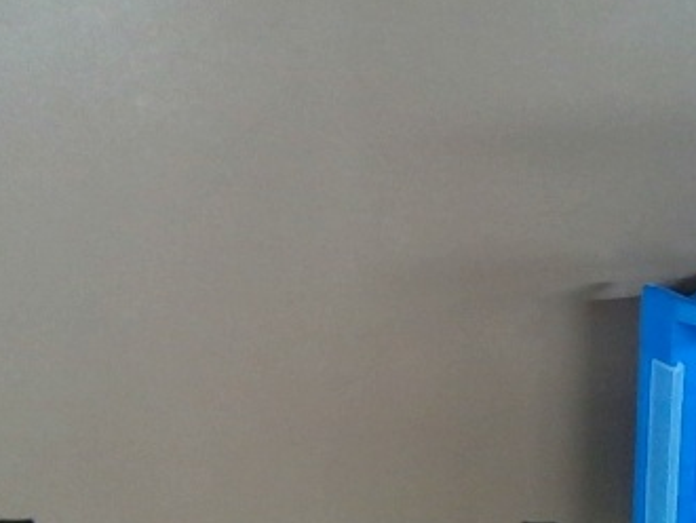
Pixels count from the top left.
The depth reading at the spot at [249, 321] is 0.601 m.
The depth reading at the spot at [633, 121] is 0.573 m.
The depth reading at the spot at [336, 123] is 0.568 m.
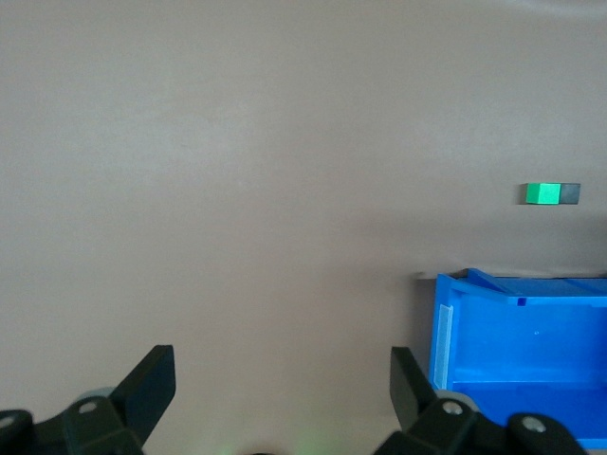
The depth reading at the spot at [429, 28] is 0.598 m.
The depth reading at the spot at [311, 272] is 0.654 m.
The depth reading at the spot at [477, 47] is 0.604 m.
